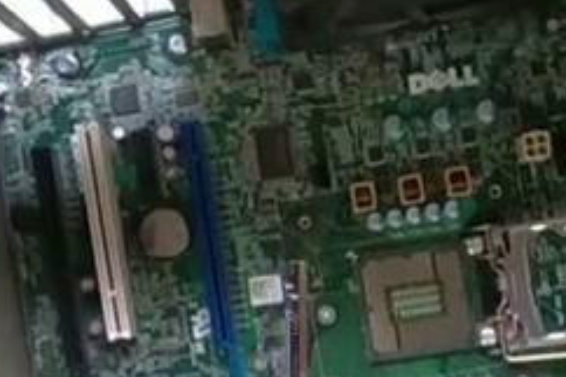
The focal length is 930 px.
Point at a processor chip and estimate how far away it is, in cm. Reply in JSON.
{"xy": [419, 310], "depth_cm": 36.6}
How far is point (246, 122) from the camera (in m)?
0.370
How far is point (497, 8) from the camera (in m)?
0.304
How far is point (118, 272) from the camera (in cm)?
36.4
